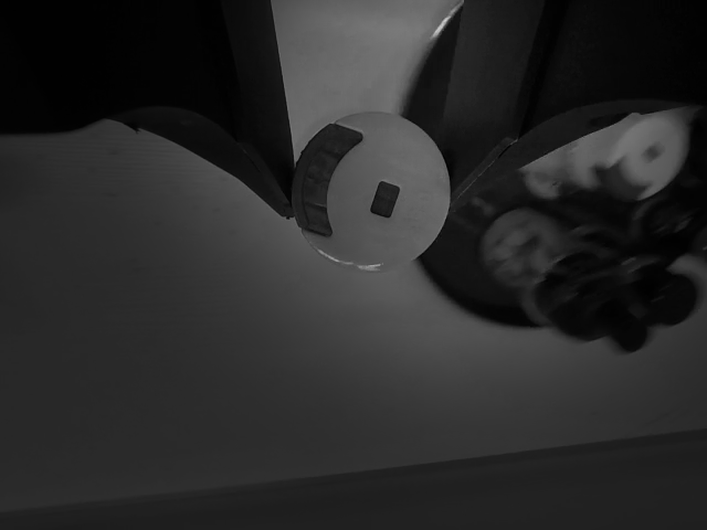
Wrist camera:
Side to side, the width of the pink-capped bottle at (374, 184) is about 0.045 m.
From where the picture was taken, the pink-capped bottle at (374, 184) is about 0.122 m away.
